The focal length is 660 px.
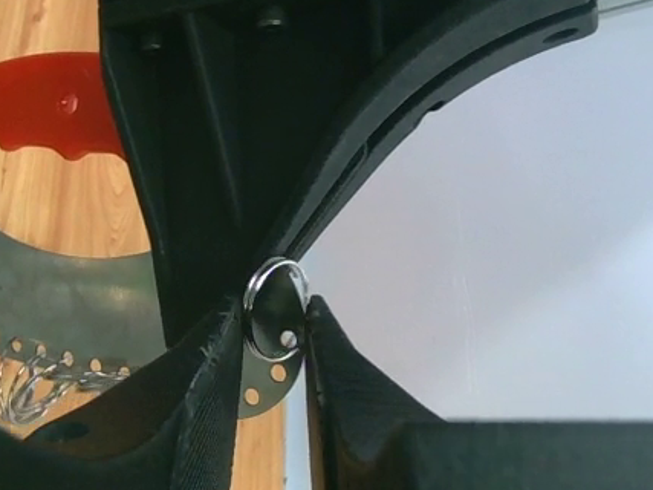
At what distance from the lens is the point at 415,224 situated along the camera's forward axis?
871mm

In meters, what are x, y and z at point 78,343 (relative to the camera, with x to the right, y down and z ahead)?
(-0.069, 0.027, 0.181)

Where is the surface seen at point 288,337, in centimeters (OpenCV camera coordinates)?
(-0.9, 2.1, 14.9)

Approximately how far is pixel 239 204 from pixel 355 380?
2.53 inches

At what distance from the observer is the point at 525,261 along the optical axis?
798 millimetres

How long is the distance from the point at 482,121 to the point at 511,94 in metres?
0.050

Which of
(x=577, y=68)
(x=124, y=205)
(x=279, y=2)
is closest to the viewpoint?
(x=279, y=2)

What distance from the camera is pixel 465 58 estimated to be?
13.6 cm

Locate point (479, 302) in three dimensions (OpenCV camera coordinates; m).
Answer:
(0.185, 0.069, 0.810)

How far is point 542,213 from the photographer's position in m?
0.803

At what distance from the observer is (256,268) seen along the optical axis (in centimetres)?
14.6

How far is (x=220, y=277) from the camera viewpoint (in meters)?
0.151

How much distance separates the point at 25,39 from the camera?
54.8 centimetres

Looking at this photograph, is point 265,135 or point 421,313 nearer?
point 265,135

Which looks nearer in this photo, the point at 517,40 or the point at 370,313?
the point at 517,40

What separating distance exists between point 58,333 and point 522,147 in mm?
739

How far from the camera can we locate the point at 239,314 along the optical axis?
0.140 m

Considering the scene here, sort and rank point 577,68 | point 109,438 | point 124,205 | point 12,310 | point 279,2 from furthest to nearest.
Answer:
point 577,68, point 124,205, point 12,310, point 279,2, point 109,438

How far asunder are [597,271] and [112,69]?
71.5 cm

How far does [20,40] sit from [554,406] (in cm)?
65.4

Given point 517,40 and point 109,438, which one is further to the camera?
point 517,40

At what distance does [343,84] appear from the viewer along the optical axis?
0.133 m
